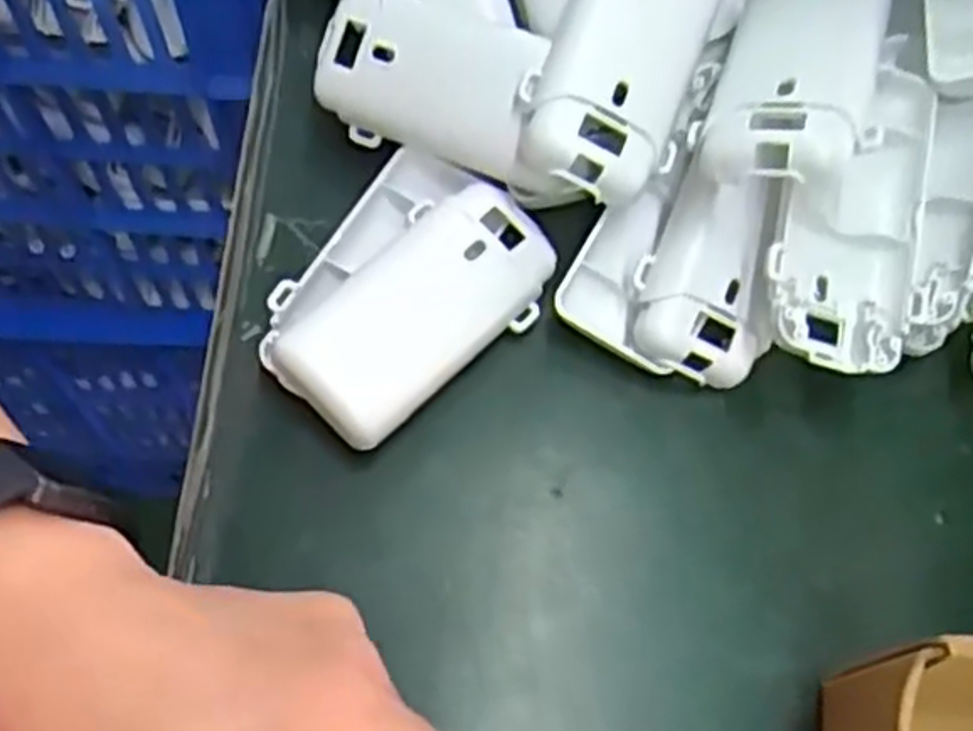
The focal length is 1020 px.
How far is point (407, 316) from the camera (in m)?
0.311
